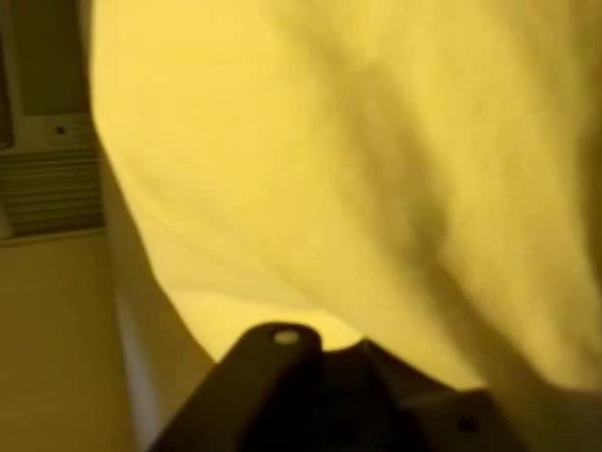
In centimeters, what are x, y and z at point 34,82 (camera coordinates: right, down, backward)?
(-50.7, -27.9, -153.0)

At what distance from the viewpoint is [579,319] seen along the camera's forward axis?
0.378 ft

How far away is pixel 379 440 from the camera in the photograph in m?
0.119

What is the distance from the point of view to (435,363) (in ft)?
0.409

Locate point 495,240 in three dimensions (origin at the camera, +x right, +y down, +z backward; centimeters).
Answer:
(3.2, 0.3, -12.3)

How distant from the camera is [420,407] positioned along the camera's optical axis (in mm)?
103

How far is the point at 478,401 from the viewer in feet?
0.334

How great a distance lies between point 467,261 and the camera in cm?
12.6

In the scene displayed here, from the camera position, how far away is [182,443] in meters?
0.102

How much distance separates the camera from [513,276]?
12.1 cm

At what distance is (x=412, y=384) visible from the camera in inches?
4.53
